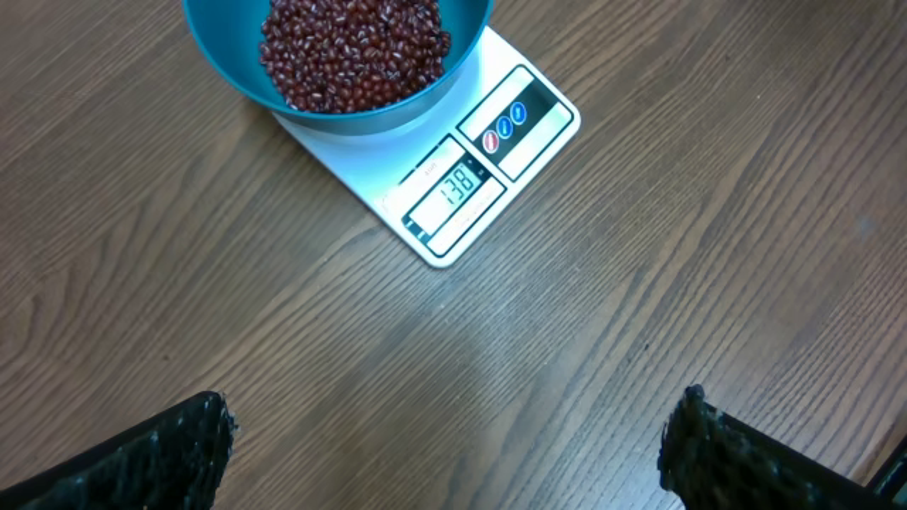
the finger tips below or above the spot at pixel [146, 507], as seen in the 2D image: above
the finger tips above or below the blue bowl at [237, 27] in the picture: below
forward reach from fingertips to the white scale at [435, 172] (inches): 9.3
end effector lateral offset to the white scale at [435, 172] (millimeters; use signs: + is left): 13
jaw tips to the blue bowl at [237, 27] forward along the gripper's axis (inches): 9.4
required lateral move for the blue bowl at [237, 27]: left
